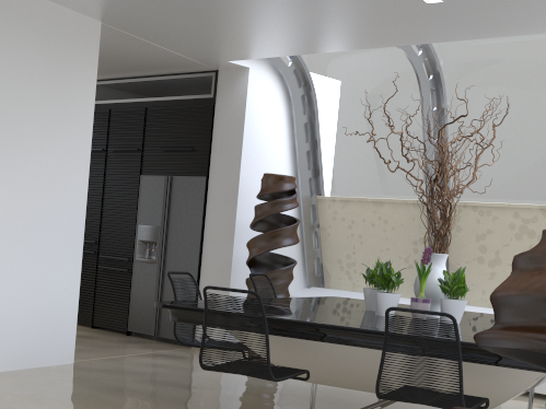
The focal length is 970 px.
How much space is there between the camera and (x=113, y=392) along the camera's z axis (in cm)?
684

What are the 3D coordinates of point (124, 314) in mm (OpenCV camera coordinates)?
(-1665, 1230, 10740)

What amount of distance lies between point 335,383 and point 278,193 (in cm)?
375

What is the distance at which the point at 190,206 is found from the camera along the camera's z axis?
1021 cm

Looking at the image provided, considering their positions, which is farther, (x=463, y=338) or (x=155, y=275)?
(x=155, y=275)

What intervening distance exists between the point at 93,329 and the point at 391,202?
3.67 m

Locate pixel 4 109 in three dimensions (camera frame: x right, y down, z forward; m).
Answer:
(-1.99, -0.71, 7.14)

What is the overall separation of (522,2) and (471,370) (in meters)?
2.74

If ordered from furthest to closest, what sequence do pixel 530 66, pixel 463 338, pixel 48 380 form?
pixel 530 66 > pixel 48 380 > pixel 463 338

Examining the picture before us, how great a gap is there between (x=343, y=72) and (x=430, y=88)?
1.05 m

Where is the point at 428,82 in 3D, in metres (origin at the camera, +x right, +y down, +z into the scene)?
(1.44, -1.13, 9.45)

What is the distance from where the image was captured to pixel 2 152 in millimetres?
7140

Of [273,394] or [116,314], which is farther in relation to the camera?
[116,314]

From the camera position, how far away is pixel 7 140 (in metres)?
7.18

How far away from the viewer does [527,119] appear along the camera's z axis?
913 centimetres

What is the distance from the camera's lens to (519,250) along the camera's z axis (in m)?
9.34

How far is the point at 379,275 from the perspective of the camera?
20.8ft

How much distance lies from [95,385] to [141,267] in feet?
11.9

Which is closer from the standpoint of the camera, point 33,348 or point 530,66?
point 33,348

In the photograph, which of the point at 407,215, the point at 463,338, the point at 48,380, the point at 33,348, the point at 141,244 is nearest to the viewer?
the point at 463,338

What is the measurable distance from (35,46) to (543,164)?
4.64 m

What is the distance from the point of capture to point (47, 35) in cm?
756

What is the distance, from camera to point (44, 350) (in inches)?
304
